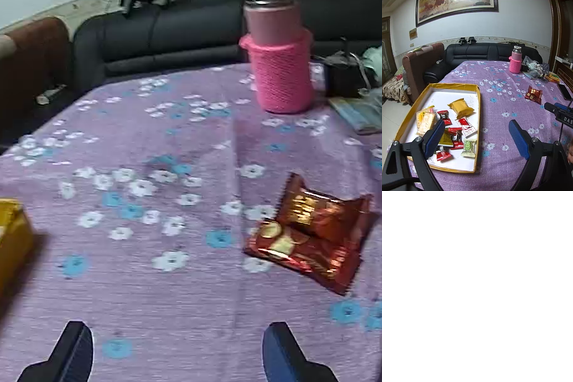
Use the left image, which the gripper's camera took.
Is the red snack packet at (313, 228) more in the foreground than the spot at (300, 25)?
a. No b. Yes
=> b
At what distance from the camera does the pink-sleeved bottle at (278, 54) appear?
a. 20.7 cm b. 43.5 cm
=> b
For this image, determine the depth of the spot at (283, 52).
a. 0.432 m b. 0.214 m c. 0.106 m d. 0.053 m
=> a
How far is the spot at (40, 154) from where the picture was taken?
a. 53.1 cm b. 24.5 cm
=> a
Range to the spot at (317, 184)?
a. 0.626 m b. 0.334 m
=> b
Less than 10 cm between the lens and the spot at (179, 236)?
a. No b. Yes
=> a
